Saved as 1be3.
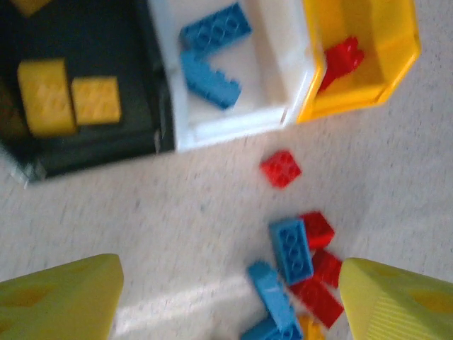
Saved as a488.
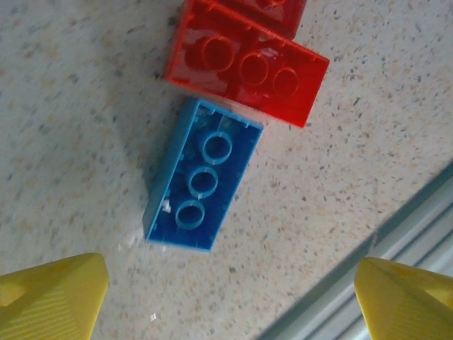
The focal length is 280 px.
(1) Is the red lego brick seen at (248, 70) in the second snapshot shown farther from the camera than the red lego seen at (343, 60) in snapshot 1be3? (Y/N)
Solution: N
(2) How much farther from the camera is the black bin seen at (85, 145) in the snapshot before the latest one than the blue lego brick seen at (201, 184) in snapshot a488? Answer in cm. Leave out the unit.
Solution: 9.1
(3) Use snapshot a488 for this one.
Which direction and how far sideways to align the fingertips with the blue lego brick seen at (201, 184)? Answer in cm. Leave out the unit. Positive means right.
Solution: -1.3
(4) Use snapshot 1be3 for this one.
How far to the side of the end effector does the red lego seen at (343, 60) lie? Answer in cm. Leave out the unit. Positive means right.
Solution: 11.5
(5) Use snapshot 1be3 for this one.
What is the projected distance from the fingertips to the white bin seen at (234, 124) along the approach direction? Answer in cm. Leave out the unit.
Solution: 17.2
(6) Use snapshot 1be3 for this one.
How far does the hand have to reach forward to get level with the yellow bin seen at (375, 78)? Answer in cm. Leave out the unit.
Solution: 25.1
